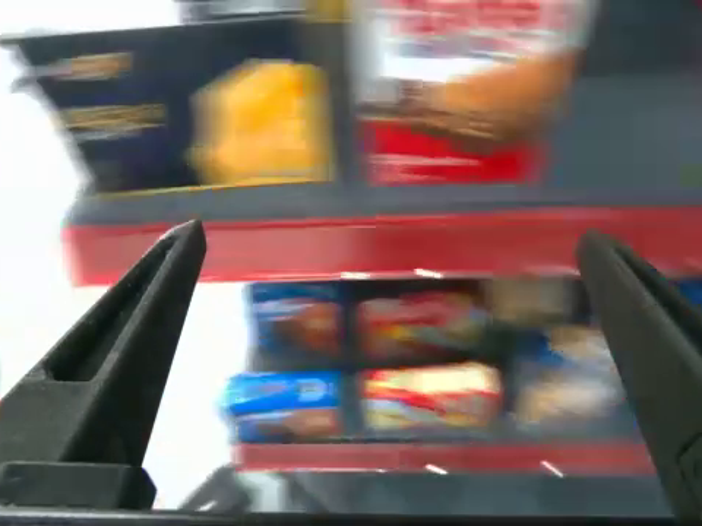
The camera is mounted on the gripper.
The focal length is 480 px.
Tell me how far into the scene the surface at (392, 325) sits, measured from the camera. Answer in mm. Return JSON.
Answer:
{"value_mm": 616}
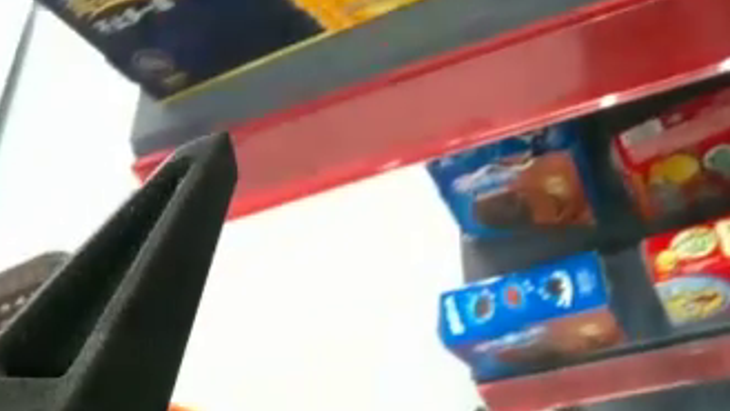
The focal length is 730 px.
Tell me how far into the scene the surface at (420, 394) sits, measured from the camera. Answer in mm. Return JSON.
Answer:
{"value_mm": 1165}
